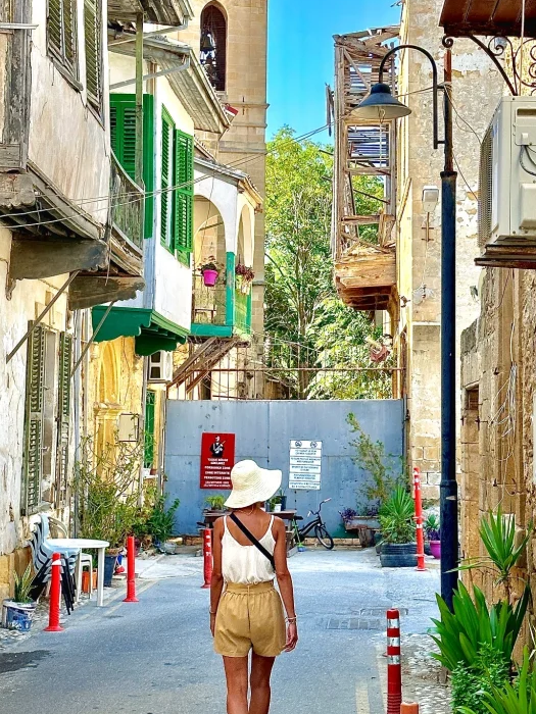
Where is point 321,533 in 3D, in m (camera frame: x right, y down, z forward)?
(1.04, 3.46, 24.30)

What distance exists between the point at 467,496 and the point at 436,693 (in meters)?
3.52

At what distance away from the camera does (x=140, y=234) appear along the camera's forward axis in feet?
51.6

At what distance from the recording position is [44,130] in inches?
401

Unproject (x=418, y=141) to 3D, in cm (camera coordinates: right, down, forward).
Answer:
(308, -443, 2517)

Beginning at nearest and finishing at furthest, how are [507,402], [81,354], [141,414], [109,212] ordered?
[507,402] < [109,212] < [81,354] < [141,414]

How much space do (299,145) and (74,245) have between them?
37.2 meters

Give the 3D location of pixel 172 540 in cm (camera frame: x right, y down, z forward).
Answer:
(-185, 353, 2399)

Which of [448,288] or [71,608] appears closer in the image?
[448,288]

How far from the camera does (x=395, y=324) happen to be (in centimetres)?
3177

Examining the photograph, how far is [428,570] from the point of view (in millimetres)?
19951

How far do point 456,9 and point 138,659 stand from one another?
22.0 ft

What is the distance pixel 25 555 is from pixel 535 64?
8861 millimetres

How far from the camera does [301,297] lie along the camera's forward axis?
4612 centimetres

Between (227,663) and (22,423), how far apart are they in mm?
8094

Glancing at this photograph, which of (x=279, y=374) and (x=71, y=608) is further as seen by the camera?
(x=279, y=374)

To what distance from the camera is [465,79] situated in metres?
24.5

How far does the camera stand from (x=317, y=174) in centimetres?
4802

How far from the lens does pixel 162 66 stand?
18.4m

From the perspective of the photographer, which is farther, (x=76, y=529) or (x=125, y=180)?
(x=76, y=529)

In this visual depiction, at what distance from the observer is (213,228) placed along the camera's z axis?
3533cm

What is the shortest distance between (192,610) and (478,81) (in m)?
13.6

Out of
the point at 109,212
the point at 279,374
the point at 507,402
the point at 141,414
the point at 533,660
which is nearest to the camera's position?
the point at 533,660
